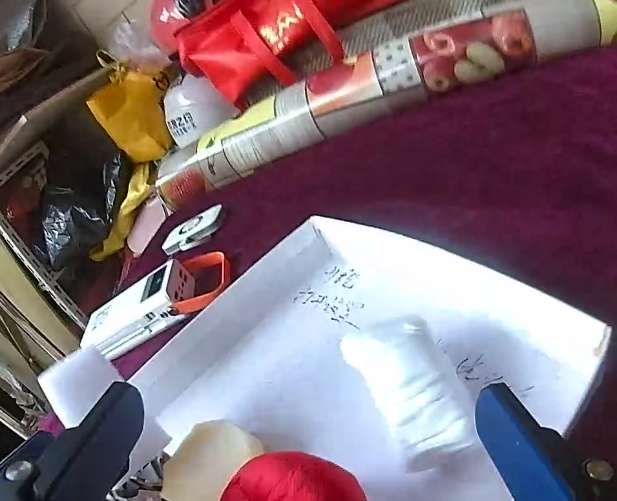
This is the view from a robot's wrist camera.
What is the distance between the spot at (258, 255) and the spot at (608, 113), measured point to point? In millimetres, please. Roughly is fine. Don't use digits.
Three hundred eighty-three millimetres
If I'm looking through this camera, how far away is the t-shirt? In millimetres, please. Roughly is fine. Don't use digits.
No t-shirt in this image
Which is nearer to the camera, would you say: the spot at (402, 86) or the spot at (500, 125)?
The spot at (500, 125)
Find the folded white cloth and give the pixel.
(409, 388)
